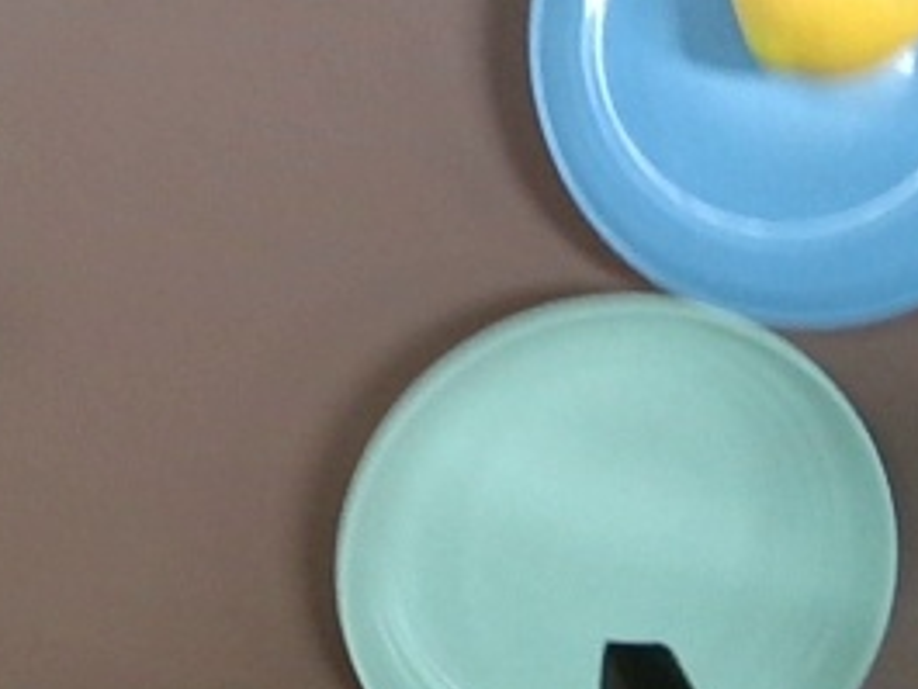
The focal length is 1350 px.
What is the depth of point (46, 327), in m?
0.476
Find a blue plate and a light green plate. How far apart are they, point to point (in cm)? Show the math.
Blue plate: at (777, 199), depth ≈ 46.4 cm
Light green plate: at (632, 462), depth ≈ 48.1 cm
Gap across the image ≈ 10.5 cm
Depth gap = 48.1 − 46.4 = 1.7 cm
Distance = √(gap across the image² + depth gap²) = √(10.5² + 1.7²) = 10.6 cm
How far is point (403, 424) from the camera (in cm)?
46.3
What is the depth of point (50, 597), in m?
0.490
